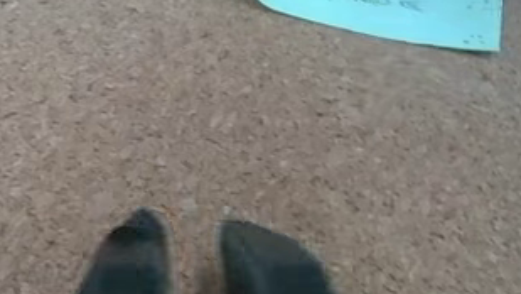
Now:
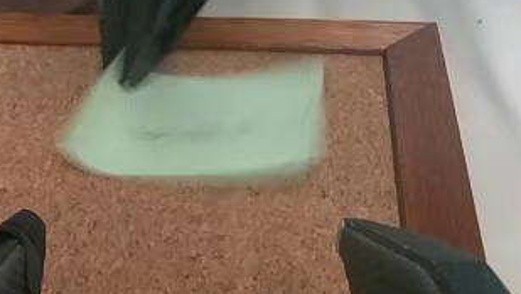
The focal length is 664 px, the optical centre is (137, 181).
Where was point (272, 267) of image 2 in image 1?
[417, 126]
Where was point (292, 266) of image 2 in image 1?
[441, 129]
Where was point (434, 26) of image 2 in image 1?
out of view
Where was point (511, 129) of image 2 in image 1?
out of view
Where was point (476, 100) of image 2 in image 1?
out of view
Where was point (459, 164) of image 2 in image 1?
out of view
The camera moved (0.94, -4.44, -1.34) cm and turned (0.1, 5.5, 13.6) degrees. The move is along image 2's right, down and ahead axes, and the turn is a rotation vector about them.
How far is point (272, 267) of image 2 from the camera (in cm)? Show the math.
Match in image 1: (417, 126)
Lens distortion: small
Without the rotation = (417, 126) rotated by (-0.1, -5.5, -13.6) degrees = (325, 74)
Shift in y = 74 − 267 = -193 px
Pixels from centre = 74 − 181 = -107 px
Depth = (focal length × move down − pixels from centre × move ahead) ÷ shift = (664 × (-4.44) − (-107) × (-1.34)) ÷ (-193) = (-2948.16 − 143.38) ÷ (-193) = -3091.54 ÷ (-193) = 16.0 cm
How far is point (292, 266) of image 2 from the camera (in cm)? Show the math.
Match in image 1: (441, 129)
Lens distortion: small
Without the rotation = (441, 129) rotated by (-0.1, -5.5, -13.6) degrees = (348, 72)
Shift in y = 72 − 266 = -194 px
Pixels from centre = 72 − 181 = -109 px
Depth = (focal length × move down − pixels from centre × move ahead) ÷ shift = (664 × (-4.44) − (-109) × (-1.34)) ÷ (-194) = (-2948.16 − 146.06) ÷ (-194) = -3094.22 ÷ (-194) = 15.9 cm
